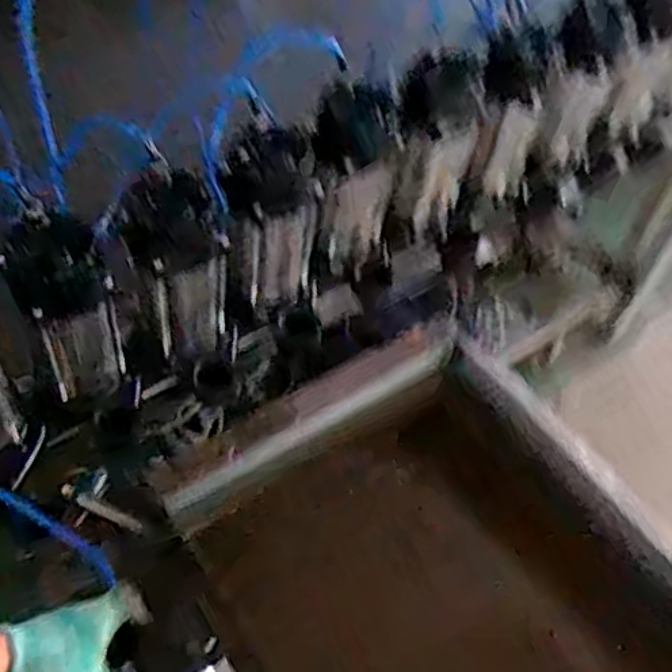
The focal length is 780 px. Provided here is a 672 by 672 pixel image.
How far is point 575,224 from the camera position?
75.91 inches

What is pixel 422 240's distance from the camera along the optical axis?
107.1 centimetres

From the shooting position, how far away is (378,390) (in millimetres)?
946

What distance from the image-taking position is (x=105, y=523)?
776 millimetres

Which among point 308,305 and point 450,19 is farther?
point 450,19

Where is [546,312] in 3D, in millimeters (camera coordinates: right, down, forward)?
(528, -56, 2038)

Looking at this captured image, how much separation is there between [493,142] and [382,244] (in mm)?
220

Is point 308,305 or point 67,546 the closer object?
point 67,546

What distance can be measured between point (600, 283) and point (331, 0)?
0.947 metres

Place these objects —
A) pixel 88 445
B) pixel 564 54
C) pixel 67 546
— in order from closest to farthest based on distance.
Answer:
pixel 67 546, pixel 88 445, pixel 564 54

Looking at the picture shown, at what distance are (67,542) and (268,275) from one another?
374 mm

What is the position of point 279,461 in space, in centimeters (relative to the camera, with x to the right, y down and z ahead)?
(-6.5, 14.6, 89.8)

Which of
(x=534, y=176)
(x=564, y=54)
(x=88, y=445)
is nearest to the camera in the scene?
(x=88, y=445)

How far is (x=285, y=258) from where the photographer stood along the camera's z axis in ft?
2.948

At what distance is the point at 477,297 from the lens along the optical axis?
6.750 feet

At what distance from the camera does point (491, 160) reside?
1.098 meters

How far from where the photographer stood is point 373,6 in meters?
1.473

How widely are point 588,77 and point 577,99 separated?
0.029 metres

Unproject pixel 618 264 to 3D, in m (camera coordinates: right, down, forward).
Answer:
(0.667, -0.165, 1.945)

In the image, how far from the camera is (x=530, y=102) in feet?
3.518

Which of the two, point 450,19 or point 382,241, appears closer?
point 382,241

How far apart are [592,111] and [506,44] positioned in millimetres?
198

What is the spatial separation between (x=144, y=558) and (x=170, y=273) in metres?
0.299
